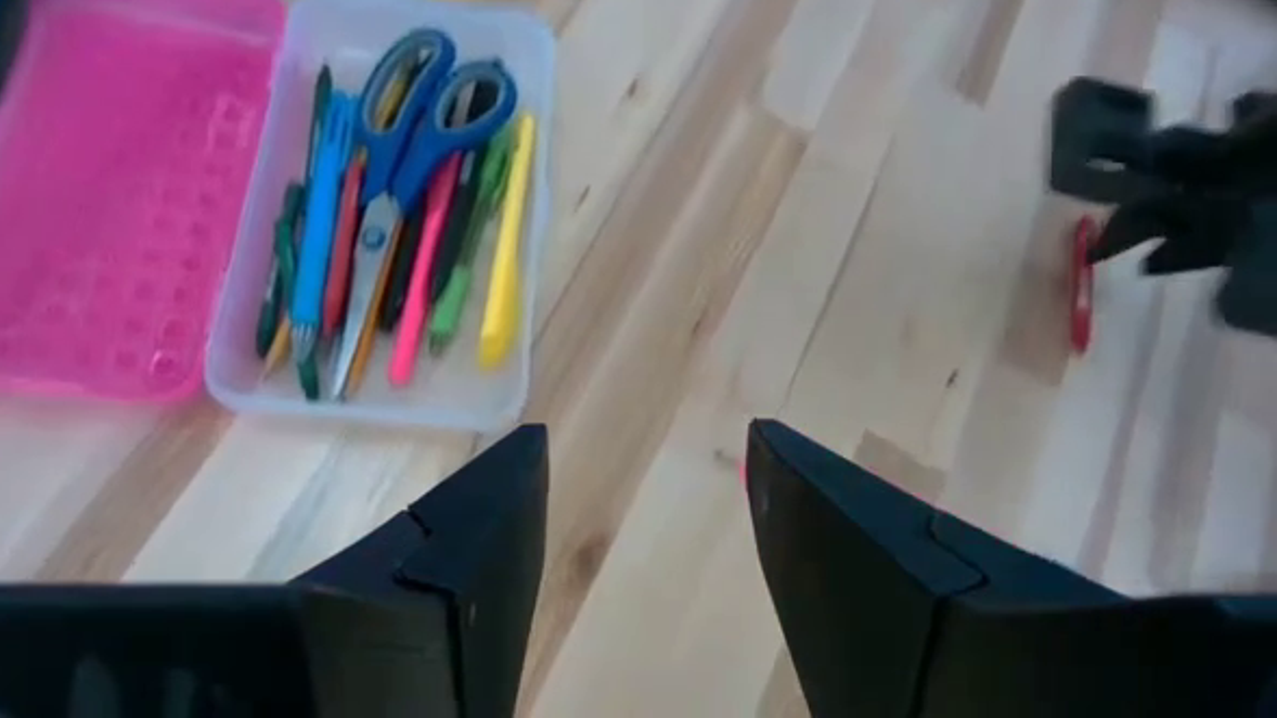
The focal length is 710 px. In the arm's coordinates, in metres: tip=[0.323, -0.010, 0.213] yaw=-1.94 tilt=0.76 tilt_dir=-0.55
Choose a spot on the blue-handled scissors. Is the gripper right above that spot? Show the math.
Blue-handled scissors: at (421, 98)
Spot straight below the gripper: (529, 565)
Offset right in the picture ≈ -0.064 m
Offset up in the picture ≈ 0.216 m
Picture right, in the arm's axes = (cos(yaw), sin(yaw)) = (cos(-1.94), sin(-1.94)) = (-0.361, -0.933)
Picture up, in the arm's axes = (-sin(yaw), cos(yaw)) = (0.933, -0.361)
Move = offset right * picture right + offset up * picture up = -0.064 * (-0.361, -0.933) + 0.216 * (0.933, -0.361) = (0.225, -0.018) m
New position = tip + move = (0.323, -0.010) + (0.225, -0.018) = (0.548, -0.028) m
Distance to move = sqrt(0.225^2 + (-0.018)^2) = 0.226 m
Lined up (within 0.02 m)? 0.226 >= 0.02, so no
